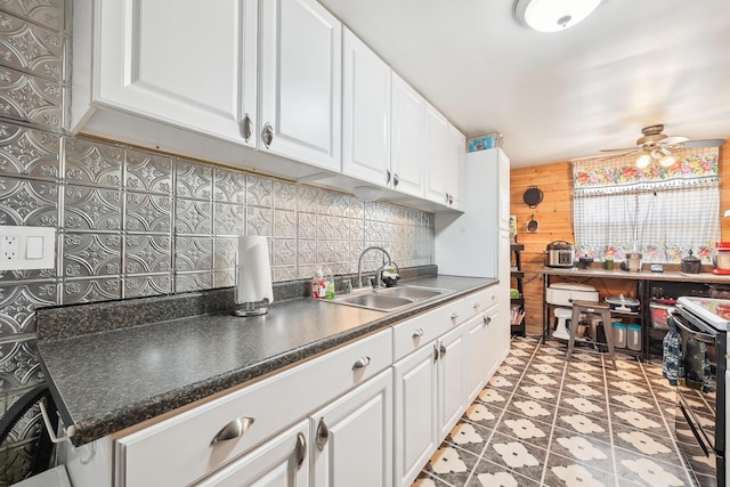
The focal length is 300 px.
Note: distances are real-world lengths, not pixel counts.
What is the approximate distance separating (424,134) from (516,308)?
2678 mm

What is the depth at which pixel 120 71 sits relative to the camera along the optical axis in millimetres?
755

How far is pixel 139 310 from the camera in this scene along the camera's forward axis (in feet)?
3.30

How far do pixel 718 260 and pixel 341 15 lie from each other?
4.03m

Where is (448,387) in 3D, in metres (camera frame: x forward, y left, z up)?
(1.66, -0.46, -0.79)

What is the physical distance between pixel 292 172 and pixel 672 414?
2.87m

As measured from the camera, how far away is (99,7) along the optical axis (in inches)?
29.0

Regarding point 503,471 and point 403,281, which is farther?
point 403,281

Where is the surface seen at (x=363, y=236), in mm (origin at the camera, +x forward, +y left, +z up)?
(2055, 12, 46)

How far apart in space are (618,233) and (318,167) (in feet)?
12.9

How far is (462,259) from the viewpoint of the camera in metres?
2.78

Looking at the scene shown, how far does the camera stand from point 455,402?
1.76m

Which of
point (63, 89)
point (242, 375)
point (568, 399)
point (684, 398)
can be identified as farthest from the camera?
point (568, 399)

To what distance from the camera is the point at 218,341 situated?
2.85ft

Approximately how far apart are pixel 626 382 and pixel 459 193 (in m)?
2.11

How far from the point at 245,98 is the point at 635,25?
1844 millimetres

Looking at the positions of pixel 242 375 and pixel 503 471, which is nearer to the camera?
pixel 242 375

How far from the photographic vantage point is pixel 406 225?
8.32 feet

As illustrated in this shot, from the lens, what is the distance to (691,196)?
127 inches

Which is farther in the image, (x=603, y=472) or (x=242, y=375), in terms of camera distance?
(x=603, y=472)

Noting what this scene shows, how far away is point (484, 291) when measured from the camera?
87.4 inches

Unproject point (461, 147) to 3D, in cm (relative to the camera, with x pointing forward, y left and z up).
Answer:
(272, -87, 86)

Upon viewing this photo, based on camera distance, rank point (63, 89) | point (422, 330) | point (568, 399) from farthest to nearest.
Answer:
point (568, 399), point (422, 330), point (63, 89)
